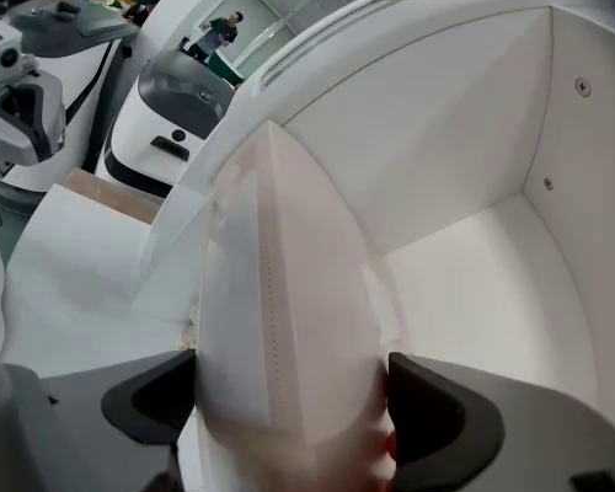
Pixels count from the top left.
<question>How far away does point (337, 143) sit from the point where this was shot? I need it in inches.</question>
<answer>4.8</answer>
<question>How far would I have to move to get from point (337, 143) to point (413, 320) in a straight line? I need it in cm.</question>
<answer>21.1</answer>
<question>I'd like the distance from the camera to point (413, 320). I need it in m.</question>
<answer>0.204</answer>
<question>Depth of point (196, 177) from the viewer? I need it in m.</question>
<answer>0.395</answer>
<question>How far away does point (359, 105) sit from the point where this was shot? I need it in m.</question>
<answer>0.101</answer>
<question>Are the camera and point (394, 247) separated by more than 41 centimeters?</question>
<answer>no</answer>
